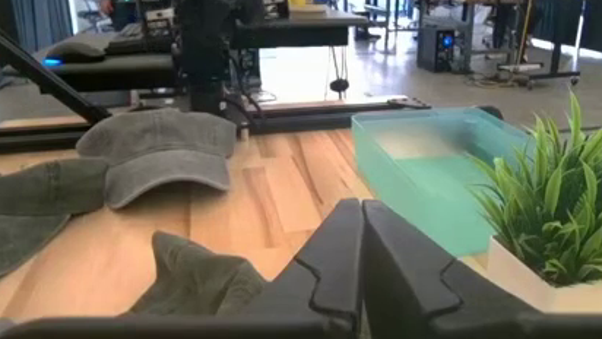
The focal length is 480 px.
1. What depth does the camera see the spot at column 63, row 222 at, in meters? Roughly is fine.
Approx. 0.50 meters
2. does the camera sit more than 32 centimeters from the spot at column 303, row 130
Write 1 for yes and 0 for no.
1
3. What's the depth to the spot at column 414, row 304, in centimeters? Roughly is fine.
Approx. 7 centimeters
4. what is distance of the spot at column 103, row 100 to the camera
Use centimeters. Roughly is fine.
Approx. 103 centimeters
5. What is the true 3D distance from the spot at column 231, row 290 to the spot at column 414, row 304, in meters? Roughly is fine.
Approx. 0.26 meters
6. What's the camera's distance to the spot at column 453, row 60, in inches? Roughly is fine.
Approx. 191 inches
